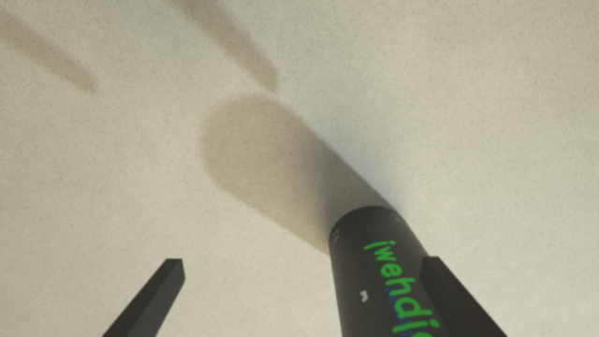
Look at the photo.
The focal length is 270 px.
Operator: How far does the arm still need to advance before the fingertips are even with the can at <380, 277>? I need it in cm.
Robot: 2.0 centimeters in the pointing direction.
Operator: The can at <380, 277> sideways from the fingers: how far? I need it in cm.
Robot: 4.0 centimeters to the right, more or less.
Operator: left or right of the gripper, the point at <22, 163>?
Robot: It's left for the point at <22, 163>.
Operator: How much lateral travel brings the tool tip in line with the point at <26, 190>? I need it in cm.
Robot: 21.4 centimeters to the left to line up with the point at <26, 190>.
